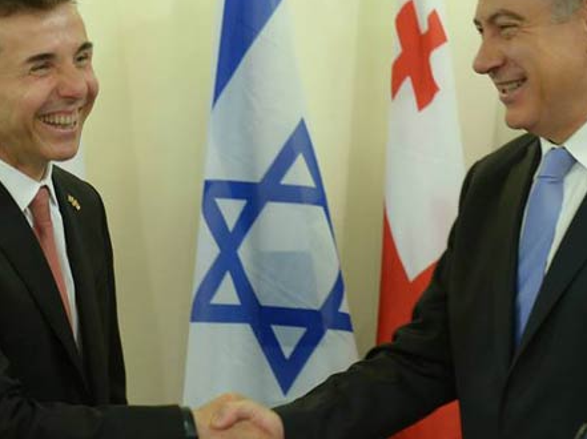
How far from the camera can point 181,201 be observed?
12.8 ft

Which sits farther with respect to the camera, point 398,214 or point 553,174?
point 398,214

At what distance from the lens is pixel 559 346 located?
2.37 meters

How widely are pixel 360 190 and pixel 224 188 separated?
0.56m

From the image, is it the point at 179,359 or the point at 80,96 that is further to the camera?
the point at 179,359

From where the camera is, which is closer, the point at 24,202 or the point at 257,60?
the point at 24,202

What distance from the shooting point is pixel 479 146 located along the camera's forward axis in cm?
393

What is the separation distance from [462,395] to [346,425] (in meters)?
0.33

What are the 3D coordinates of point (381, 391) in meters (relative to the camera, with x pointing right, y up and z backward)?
(0.19, -0.36, -2.86)

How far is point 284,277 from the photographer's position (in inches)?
139

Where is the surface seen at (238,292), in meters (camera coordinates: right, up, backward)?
(-0.14, -0.19, -3.52)

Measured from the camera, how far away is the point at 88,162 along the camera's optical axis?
3.89 m

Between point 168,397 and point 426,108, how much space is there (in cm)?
118

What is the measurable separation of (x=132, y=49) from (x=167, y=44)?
3.9 inches

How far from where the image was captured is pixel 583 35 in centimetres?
250

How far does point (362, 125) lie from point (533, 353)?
1.64 meters

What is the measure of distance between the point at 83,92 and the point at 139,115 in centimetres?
128

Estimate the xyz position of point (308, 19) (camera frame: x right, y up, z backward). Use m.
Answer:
(0.04, 0.58, -3.89)

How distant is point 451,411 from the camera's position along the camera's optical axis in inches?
139

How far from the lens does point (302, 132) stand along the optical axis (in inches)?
139

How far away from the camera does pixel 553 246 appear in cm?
247
